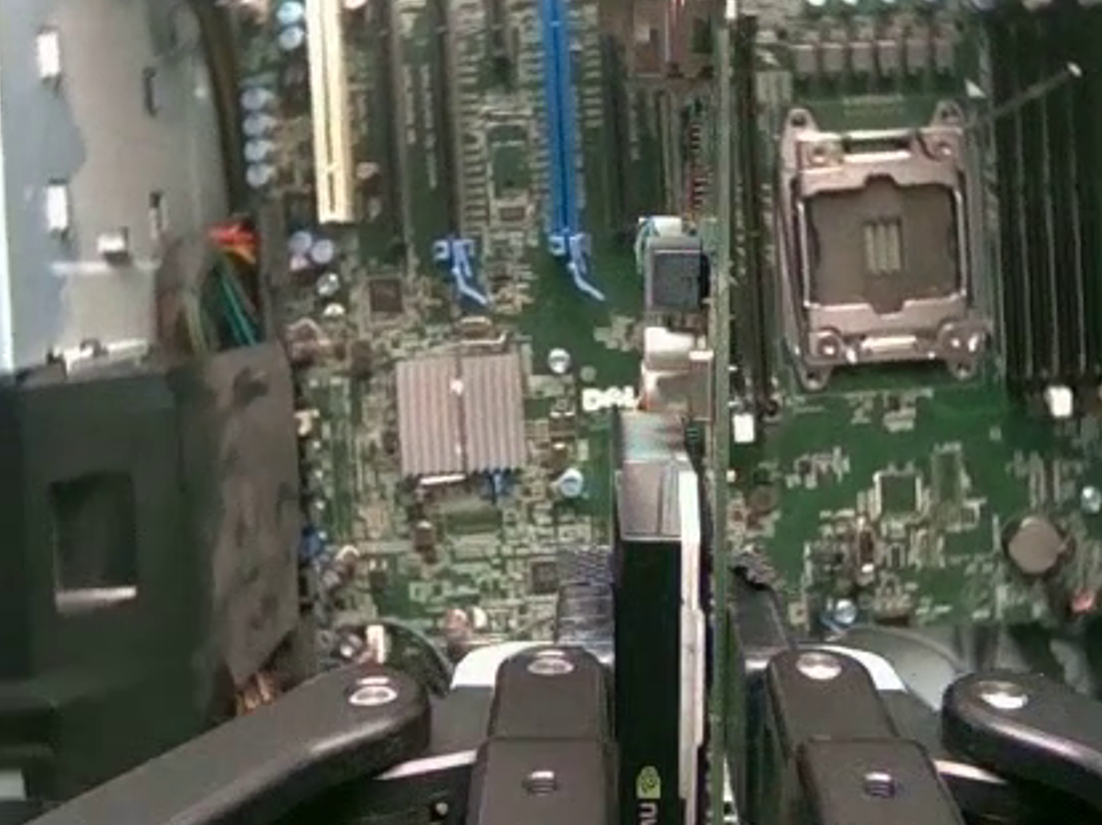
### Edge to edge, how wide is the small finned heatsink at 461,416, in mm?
I'd say 44 mm.

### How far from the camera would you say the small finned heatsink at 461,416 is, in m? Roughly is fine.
I'd say 0.38 m.

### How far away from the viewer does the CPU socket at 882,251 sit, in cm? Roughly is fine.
That's 38 cm.

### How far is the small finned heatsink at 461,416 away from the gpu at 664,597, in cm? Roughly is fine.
26 cm

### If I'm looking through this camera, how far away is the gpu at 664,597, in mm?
124 mm.

